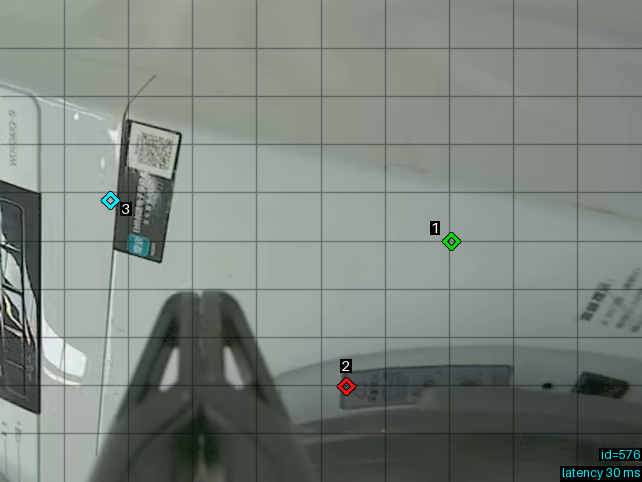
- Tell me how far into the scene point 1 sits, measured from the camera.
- 28.7 cm
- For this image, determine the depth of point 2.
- 32.5 cm
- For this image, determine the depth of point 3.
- 28.5 cm
